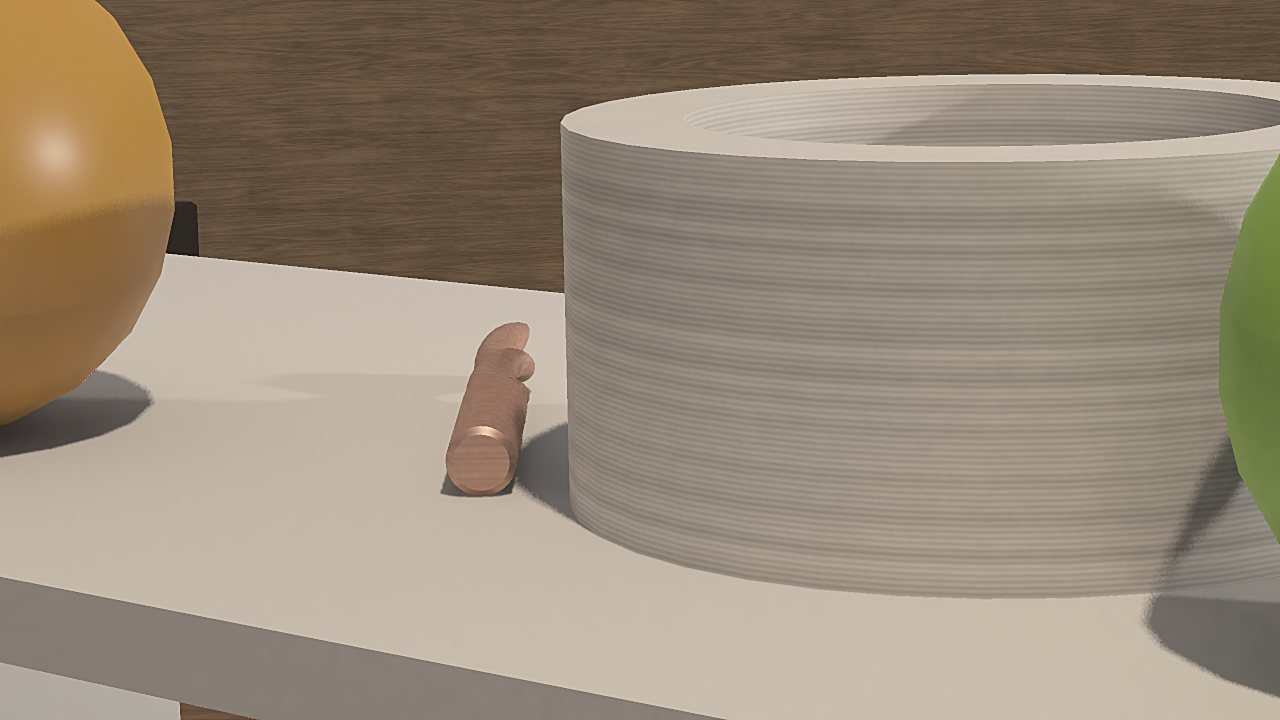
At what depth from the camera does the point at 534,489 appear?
397mm

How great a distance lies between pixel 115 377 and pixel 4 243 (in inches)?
3.13

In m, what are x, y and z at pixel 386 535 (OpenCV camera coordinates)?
(-0.031, 0.021, 0.373)

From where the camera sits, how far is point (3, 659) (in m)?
0.359

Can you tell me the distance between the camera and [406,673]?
0.320m

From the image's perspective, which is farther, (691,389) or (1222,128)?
(1222,128)

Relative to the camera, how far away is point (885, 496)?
339 millimetres

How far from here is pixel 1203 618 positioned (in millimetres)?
328

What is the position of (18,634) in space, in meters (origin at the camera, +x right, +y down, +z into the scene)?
(-0.072, 0.032, 0.356)

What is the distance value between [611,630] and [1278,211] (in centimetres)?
8.4

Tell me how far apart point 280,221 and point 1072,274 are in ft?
11.960

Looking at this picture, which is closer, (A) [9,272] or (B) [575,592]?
(B) [575,592]

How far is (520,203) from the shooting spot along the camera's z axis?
3968 millimetres

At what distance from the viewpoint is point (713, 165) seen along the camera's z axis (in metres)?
0.343

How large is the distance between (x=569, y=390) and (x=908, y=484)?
0.195 feet

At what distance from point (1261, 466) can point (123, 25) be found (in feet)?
12.040

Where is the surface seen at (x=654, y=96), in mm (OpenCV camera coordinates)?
(2, -35, 411)

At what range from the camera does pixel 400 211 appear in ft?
12.967

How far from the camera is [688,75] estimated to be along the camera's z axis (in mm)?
3963

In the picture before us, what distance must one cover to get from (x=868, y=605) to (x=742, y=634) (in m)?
0.018
